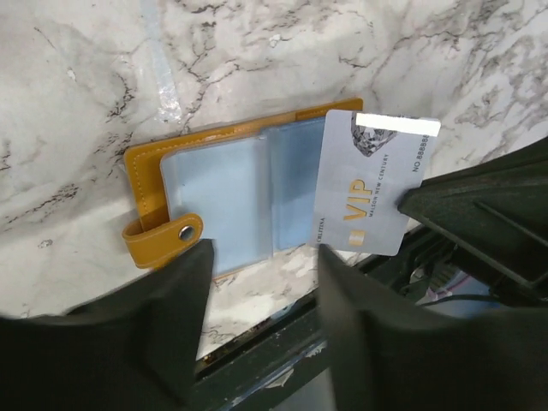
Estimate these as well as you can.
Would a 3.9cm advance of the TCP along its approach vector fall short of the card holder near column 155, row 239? Nope
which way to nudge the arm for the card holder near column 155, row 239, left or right Left
